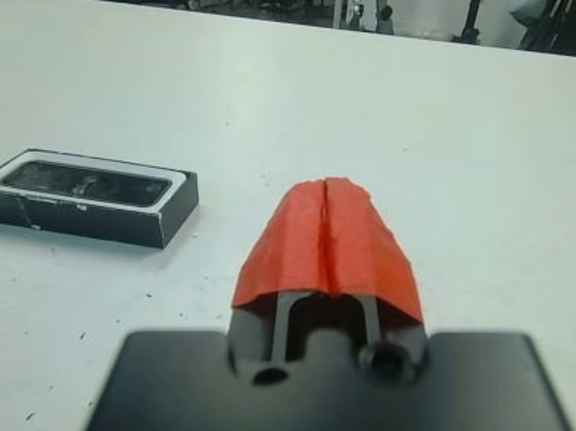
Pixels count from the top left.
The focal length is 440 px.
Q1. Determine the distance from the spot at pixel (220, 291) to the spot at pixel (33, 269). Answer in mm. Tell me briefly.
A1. About 91 mm apart.

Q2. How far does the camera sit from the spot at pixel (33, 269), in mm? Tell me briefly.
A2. Somewhere near 218 mm.

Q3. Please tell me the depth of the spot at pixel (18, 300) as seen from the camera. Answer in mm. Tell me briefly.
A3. The camera is 201 mm from the spot at pixel (18, 300).

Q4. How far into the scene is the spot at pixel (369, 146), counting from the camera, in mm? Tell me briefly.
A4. That's 345 mm.

